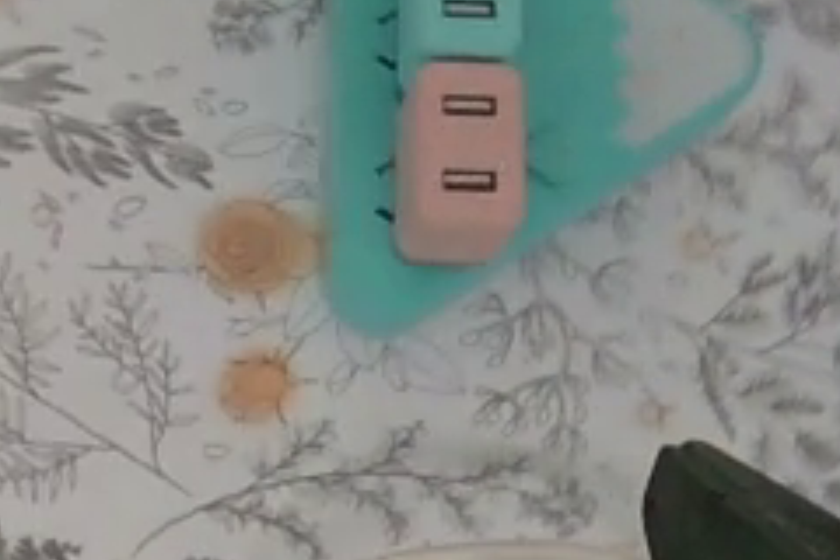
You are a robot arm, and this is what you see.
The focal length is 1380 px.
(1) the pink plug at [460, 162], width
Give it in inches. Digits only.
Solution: 1.1
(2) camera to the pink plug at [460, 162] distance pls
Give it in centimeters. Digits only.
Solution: 31.7
